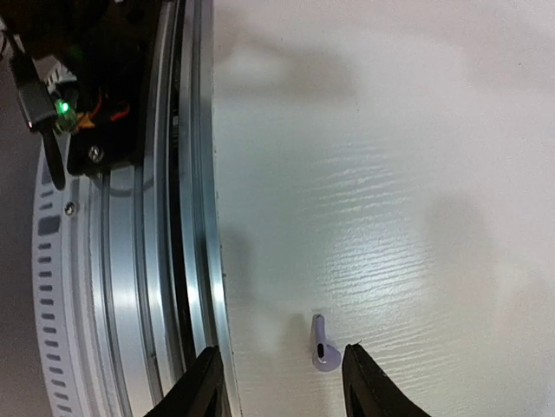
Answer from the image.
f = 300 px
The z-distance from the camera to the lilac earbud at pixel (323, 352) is 15 centimeters.
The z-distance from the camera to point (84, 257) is 18 centimeters.
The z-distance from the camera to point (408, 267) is 16 centimeters.
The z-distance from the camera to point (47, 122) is 12 centimeters.
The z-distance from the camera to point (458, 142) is 18 centimeters.
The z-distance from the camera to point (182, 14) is 23 centimeters.
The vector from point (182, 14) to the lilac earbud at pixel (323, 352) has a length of 29 centimeters.
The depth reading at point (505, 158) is 17 centimeters.
